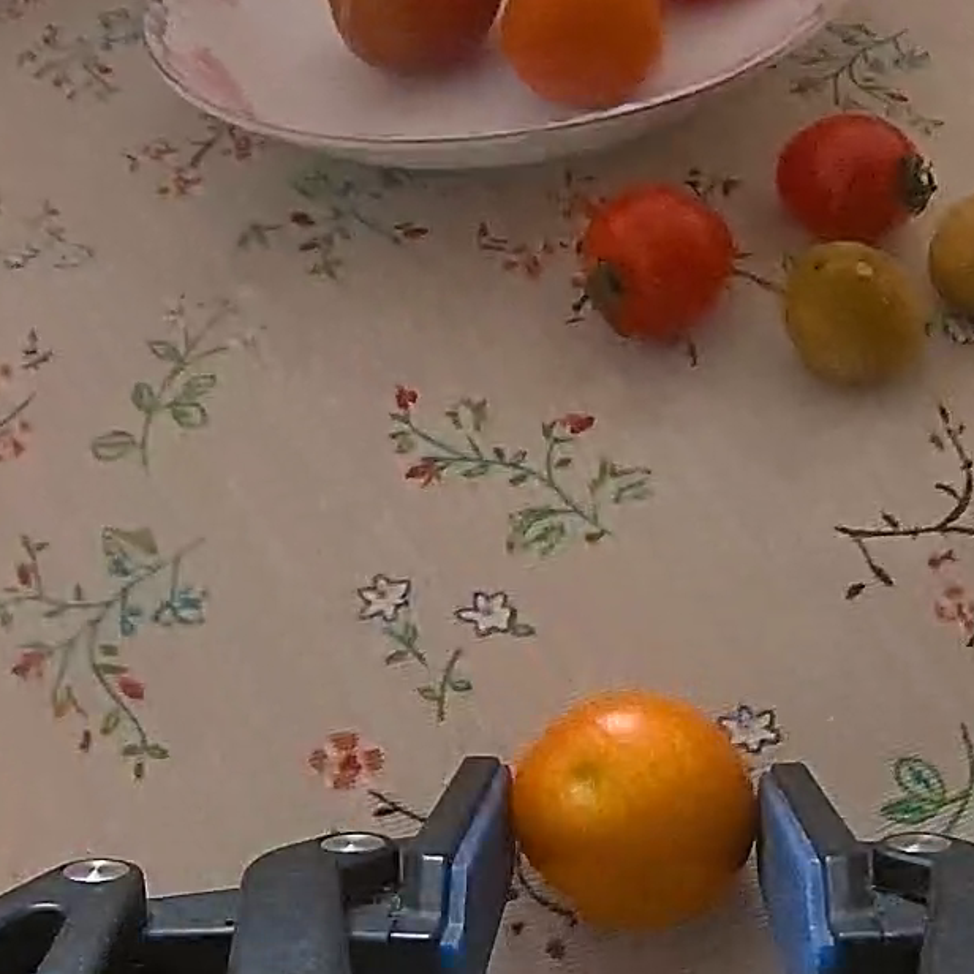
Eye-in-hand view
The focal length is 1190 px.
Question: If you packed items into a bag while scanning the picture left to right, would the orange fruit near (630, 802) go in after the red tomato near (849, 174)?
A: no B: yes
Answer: A: no

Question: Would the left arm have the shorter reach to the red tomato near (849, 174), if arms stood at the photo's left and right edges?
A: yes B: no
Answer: B: no

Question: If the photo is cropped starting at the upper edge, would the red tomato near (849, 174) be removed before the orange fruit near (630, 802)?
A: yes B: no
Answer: A: yes

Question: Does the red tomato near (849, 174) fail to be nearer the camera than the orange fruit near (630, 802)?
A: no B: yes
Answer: B: yes

